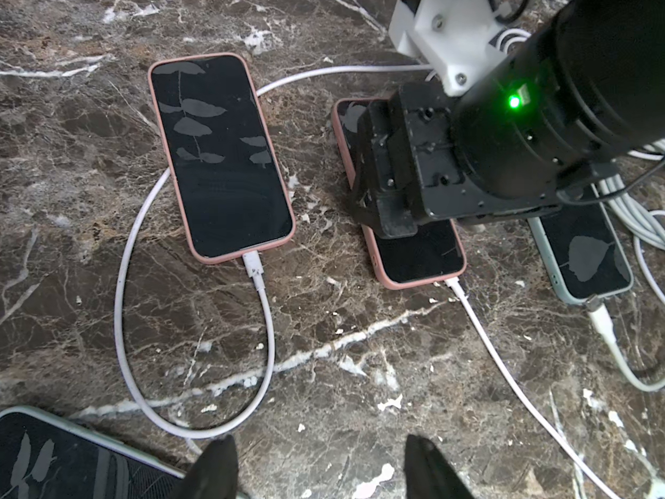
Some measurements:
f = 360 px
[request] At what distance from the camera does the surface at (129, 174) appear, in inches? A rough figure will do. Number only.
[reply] 10
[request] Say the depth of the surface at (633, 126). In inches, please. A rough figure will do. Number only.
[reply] 5
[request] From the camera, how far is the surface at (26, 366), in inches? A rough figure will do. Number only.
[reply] 8
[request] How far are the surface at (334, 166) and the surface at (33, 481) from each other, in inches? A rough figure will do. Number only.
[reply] 10
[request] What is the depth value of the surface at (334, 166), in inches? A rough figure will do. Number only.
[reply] 11
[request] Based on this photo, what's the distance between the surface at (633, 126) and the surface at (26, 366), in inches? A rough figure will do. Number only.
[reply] 12
